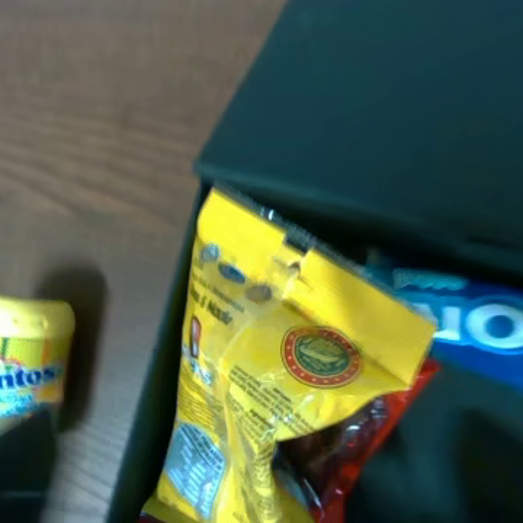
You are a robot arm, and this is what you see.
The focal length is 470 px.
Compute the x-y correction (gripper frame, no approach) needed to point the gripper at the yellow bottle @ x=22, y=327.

left: 13.1 centimeters, down: 7.8 centimeters

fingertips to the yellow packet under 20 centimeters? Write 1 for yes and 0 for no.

1

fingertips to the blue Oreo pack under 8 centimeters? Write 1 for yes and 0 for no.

0

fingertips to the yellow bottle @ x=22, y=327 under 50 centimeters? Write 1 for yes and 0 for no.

1

